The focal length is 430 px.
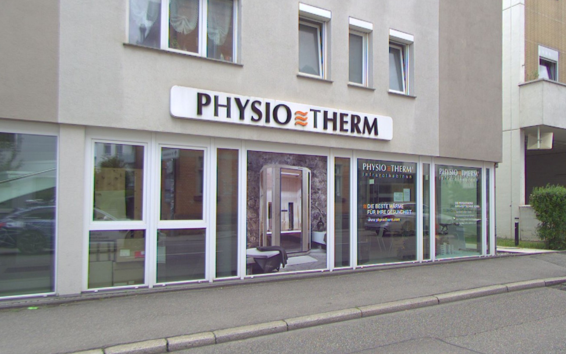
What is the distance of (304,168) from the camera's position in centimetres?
882

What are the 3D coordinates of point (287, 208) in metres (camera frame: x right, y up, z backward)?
(0.09, -0.60, -8.54)

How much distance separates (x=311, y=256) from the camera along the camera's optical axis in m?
8.78

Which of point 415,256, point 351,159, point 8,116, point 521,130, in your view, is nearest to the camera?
point 8,116

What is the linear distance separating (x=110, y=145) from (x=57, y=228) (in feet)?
7.52

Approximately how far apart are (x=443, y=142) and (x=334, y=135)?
11.3 feet

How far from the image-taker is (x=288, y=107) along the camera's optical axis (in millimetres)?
8352

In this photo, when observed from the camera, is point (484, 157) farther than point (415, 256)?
Yes

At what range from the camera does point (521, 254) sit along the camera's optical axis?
10721 mm

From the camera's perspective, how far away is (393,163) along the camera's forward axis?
1002 cm

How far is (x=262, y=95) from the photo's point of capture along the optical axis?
8158 millimetres

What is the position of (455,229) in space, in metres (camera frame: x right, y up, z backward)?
(4.71, -1.37, -11.47)

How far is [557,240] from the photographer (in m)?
12.8

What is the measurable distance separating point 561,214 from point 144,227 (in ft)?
38.7

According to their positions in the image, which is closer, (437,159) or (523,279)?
(523,279)

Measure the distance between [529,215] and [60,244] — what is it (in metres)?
15.4

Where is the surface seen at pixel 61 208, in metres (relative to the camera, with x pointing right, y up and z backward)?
(-3.37, -0.46, -6.55)

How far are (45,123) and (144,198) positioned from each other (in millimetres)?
1816

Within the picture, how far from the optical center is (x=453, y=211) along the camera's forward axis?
36.3 feet

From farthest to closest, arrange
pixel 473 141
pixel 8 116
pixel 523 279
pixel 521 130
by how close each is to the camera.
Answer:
1. pixel 521 130
2. pixel 473 141
3. pixel 523 279
4. pixel 8 116

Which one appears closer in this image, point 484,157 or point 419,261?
point 419,261

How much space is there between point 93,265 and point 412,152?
7.37 meters

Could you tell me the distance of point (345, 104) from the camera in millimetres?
9123
